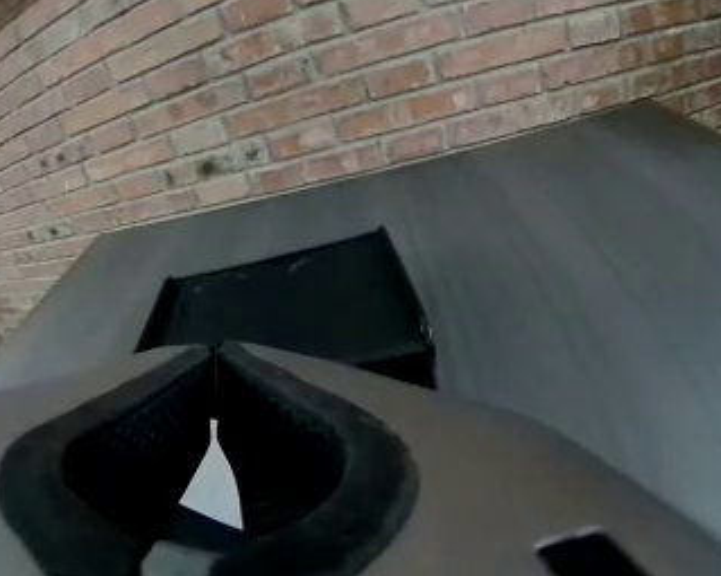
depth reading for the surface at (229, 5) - 0.360 m
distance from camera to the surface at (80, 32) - 0.329 m
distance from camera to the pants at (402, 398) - No pants in this image
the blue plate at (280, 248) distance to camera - No blue plate in this image
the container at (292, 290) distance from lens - 0.314 m
